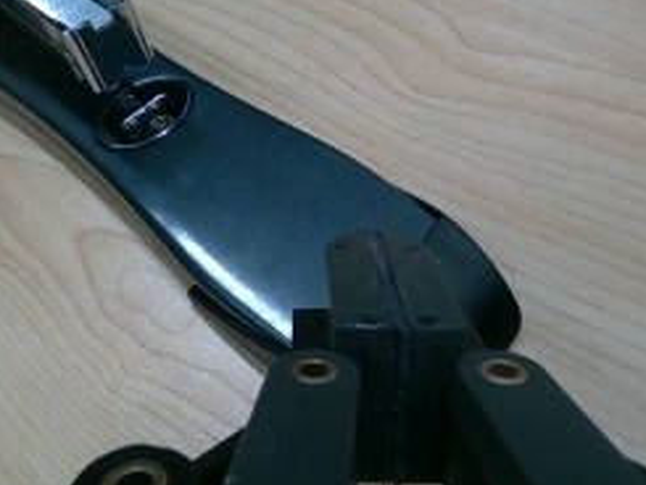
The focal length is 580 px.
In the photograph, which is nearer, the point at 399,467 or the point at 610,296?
the point at 399,467

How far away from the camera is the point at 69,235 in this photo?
6.09 inches

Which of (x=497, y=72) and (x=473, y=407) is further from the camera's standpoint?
(x=497, y=72)

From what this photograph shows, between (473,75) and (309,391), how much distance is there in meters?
0.13

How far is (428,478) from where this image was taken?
0.254 ft

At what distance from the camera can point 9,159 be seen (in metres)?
0.17

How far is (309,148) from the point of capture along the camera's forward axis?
142 mm

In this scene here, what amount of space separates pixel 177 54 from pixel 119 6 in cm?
6.1

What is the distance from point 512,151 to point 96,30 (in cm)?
10.8

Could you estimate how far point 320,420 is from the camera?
61mm

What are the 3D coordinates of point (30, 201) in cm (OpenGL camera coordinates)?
(-8.4, 1.2, -16.4)

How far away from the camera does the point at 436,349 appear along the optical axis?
0.07m

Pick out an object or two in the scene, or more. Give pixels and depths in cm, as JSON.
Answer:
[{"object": "metal magazine", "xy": [61, 11], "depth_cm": 13.5}]

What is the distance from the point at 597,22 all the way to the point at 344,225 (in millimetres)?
115

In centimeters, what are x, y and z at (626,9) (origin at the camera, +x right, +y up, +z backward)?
(9.5, 7.3, -17.8)

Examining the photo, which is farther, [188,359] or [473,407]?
[188,359]

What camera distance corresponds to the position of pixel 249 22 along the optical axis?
19.9 cm

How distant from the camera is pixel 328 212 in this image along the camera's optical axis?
0.426 feet
